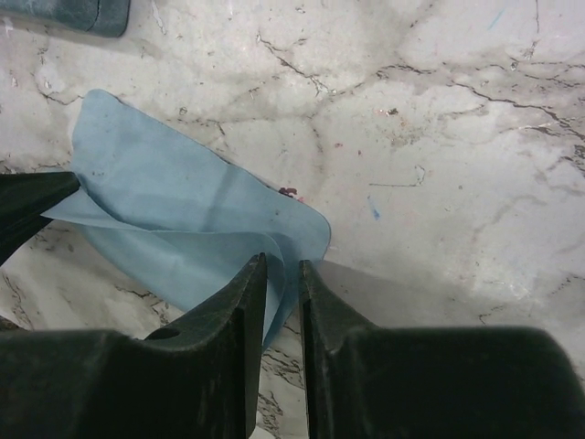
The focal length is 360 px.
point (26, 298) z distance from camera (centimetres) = 22.0
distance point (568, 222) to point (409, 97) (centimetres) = 6.9
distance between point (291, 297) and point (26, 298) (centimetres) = 17.7
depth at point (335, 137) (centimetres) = 13.9
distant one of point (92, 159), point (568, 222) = point (92, 159)
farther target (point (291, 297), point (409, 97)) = point (291, 297)
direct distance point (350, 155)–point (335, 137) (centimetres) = 0.9
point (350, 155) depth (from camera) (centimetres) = 13.9
